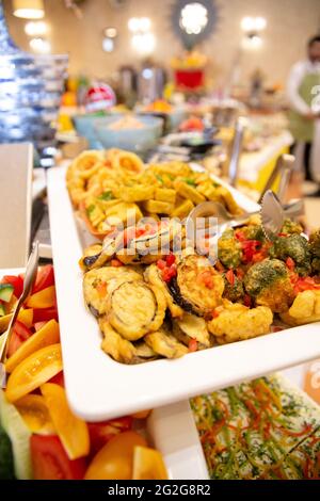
> Does the serving spoon at pixel 238,220 or the breaded broccoli floret at pixel 270,285 sit farther from the camera? Answer in a sentence.
Between the serving spoon at pixel 238,220 and the breaded broccoli floret at pixel 270,285, the more distant from the lens is the serving spoon.
> narrower than 10cm, the fried eggplant slice at pixel 136,309?
Yes
> What gripper opening do I need for the sliced red tomato at pixel 53,459 (centimeters)? Answer in a sentence.
The true width of the sliced red tomato at pixel 53,459 is 4cm.
> The breaded broccoli floret at pixel 270,285 — how wide is it in reality (centimeters)? Answer in a sentence.
Side to side, the width of the breaded broccoli floret at pixel 270,285 is about 5cm.
> The stainless steel tong handle at pixel 284,174 is how far from the camera (centimeters)? Answer in a sentence.
The image puts the stainless steel tong handle at pixel 284,174 at a depth of 97cm.
